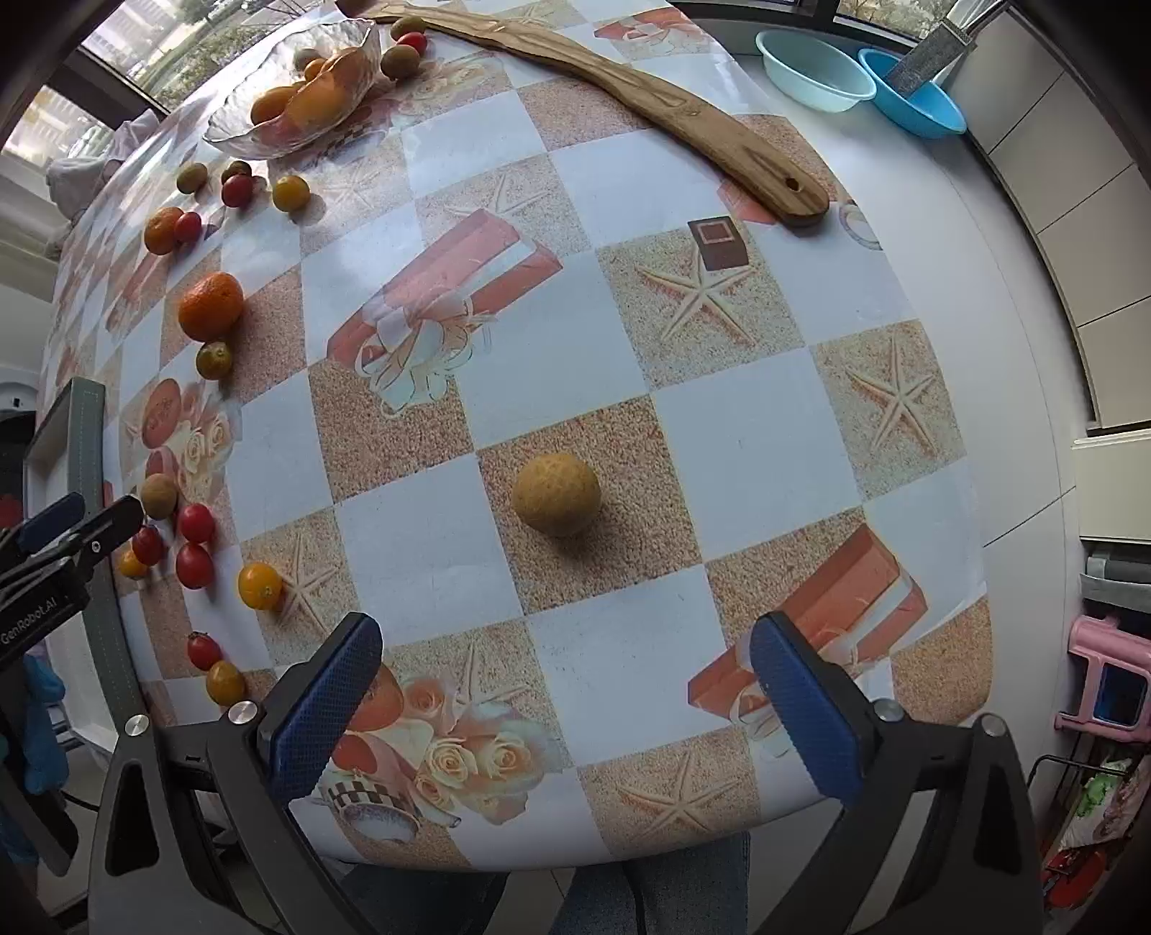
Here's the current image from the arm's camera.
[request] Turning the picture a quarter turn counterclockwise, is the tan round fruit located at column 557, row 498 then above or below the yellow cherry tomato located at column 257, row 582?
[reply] above
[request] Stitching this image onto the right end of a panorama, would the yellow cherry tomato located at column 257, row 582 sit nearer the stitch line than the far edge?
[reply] yes
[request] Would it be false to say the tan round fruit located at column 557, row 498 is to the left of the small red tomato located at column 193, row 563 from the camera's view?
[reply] yes
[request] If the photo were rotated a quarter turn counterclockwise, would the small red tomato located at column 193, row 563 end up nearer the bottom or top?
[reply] bottom
